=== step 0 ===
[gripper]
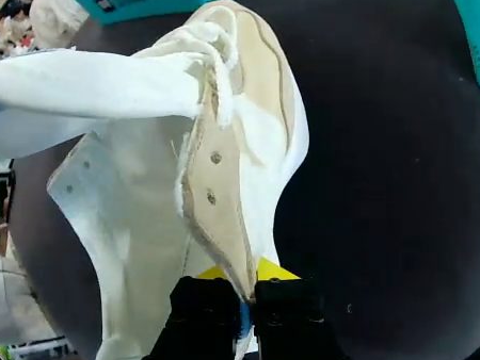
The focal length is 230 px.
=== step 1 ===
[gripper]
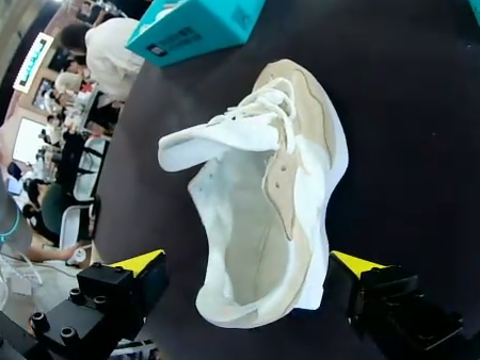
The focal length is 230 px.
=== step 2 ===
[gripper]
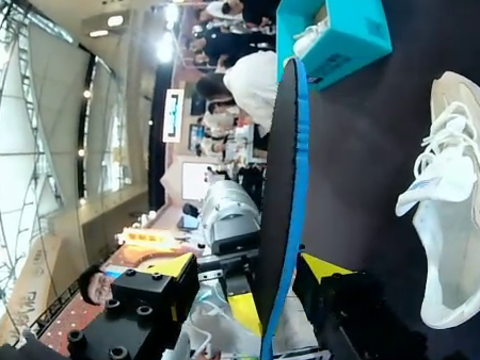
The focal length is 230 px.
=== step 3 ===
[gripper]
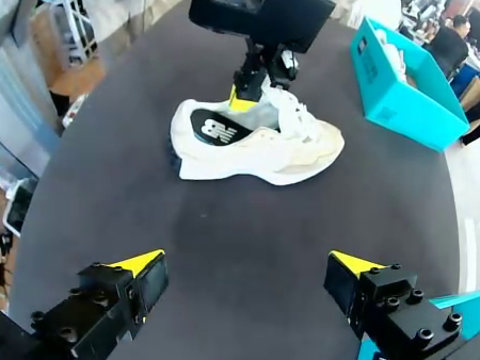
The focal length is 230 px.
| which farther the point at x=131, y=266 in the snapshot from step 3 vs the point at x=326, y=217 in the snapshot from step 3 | The point at x=326, y=217 in the snapshot from step 3. |
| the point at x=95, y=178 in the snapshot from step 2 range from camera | 516cm. |
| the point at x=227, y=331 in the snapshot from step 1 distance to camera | 27cm. |
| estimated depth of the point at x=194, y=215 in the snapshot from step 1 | 35cm. |
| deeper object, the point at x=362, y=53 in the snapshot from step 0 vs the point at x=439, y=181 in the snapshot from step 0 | The point at x=362, y=53 in the snapshot from step 0. |
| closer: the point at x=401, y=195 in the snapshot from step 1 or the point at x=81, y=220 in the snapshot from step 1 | The point at x=401, y=195 in the snapshot from step 1. |
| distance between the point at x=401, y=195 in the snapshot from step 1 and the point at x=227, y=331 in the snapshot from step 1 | 28cm. |
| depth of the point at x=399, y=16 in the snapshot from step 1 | 19cm. |
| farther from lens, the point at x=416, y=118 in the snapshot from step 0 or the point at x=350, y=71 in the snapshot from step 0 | The point at x=350, y=71 in the snapshot from step 0. |
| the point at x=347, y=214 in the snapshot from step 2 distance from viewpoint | 49cm. |
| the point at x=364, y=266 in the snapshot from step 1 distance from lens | 8cm. |
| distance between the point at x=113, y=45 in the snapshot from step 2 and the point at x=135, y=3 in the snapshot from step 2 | 127cm. |
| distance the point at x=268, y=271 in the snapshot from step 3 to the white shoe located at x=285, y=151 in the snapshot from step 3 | 18cm. |
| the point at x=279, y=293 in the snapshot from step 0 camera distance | 8cm. |
